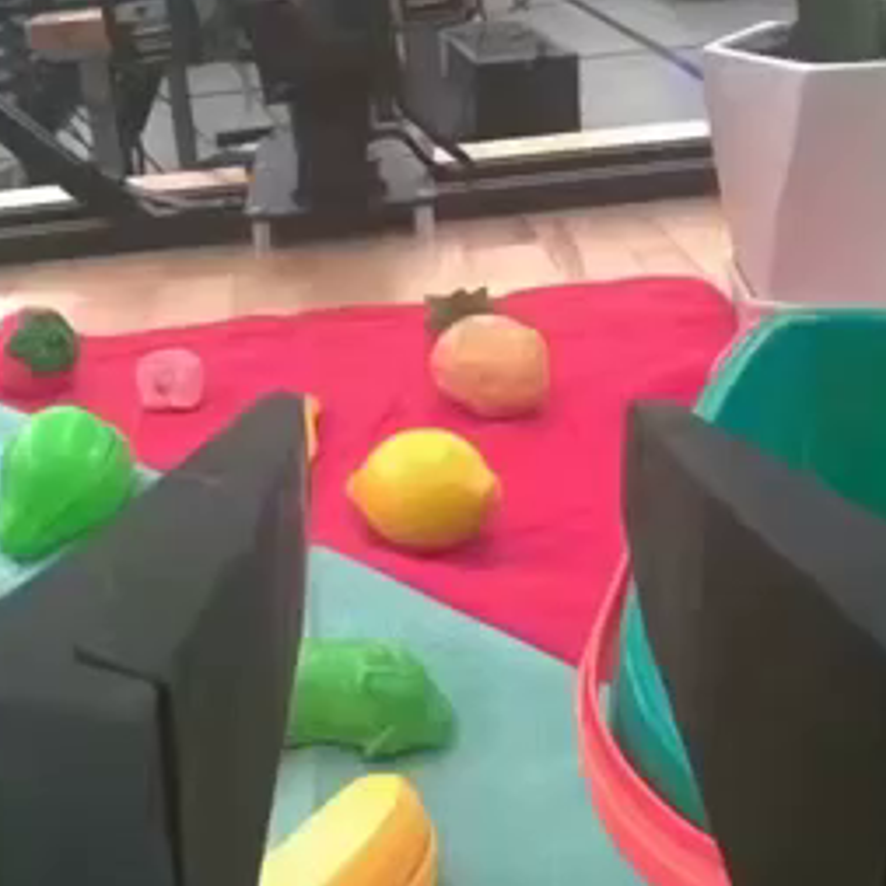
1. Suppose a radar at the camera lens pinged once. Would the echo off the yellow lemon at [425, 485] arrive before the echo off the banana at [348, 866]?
No
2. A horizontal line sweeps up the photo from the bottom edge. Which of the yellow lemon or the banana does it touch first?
The banana
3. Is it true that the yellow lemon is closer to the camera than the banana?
No
